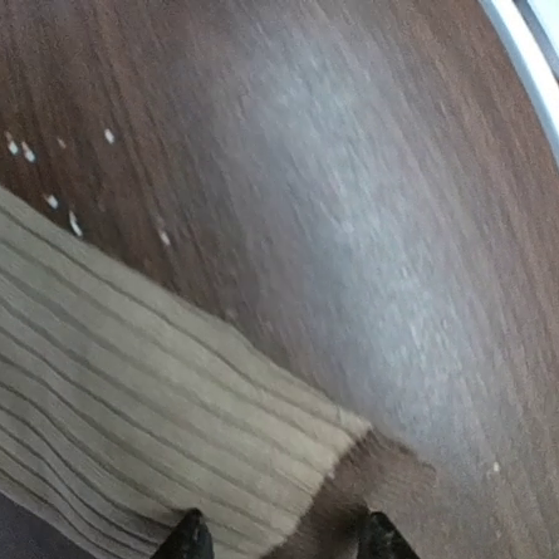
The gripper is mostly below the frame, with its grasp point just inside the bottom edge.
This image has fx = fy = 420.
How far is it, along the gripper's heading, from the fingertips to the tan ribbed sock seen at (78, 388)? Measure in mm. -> around 18 mm
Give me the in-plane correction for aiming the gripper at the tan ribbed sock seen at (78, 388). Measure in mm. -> left 53 mm, then up 29 mm
